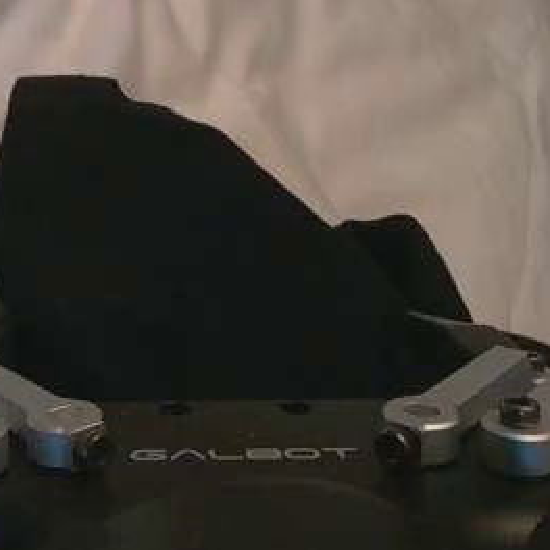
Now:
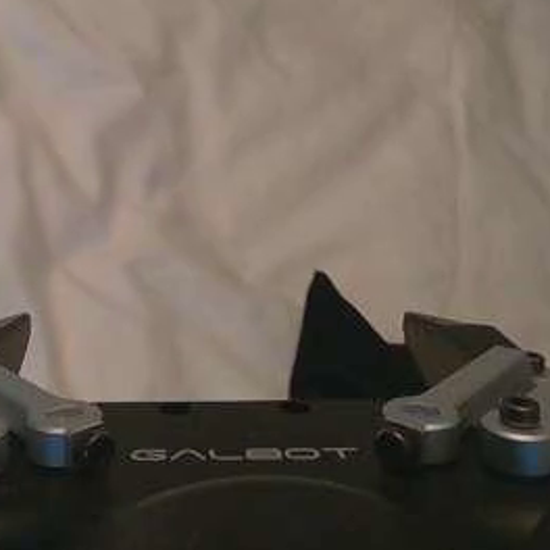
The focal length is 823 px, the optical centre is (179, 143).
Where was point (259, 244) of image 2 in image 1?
[346, 168]
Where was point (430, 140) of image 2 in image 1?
[507, 124]
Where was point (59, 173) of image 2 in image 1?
[167, 13]
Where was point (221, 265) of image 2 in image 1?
[311, 176]
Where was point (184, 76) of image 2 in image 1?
out of view
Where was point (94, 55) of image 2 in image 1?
out of view
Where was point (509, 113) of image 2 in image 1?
out of view
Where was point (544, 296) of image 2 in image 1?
out of view
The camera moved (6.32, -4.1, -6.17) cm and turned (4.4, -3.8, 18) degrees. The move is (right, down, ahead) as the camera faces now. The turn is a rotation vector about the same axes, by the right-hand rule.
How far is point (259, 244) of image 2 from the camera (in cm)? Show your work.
Same point in image 1: (346, 168)
Lens distortion: small
With the camera's turn undone = (346, 168) rotated by (-4.4, 3.8, -18) degrees = (413, 169)
Disparity in x = 413 − 259 = 154 px
Pixels from centre = 413 − 179 = 234 px
Depth = (focal length × move right − pixels from centre × move ahead) / disparity = (823 × 6.32 − 234 × (-6.17)) / 154 = (5201.36 − (-1443.78)) / 154 = 6645.14 / 154 = 43.2 cm
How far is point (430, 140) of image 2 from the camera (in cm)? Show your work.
Same point in image 1: (507, 124)
Lens distortion: small
With the camera's turn undone = (507, 124) rotated by (-4.4, 3.8, -18) degrees = (557, 75)
Disparity in x = 557 − 430 = 127 px
Pixels from centre = 557 − 179 = 378 px
Depth = (focal length × move right − pixels from centre × move ahead) / disparity = (823 × 6.32 − 378 × (-6.17)) / 127 = (5201.36 − (-2332.26)) / 127 = 7533.62 / 127 = 59.3 cm
